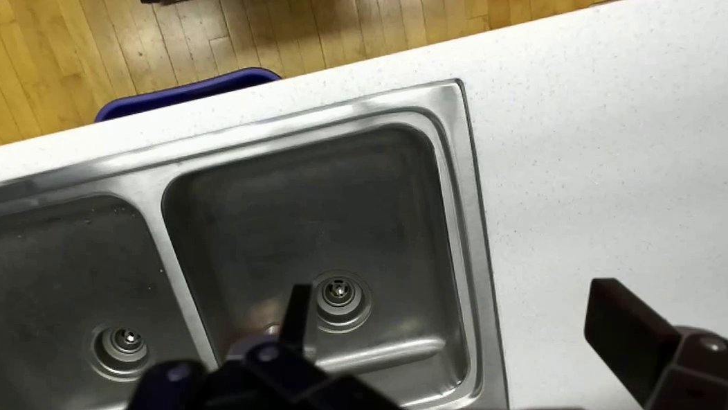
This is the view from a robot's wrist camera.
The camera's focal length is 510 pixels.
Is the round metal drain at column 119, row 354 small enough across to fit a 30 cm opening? yes
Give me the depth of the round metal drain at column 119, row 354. It's 34.5 in away.
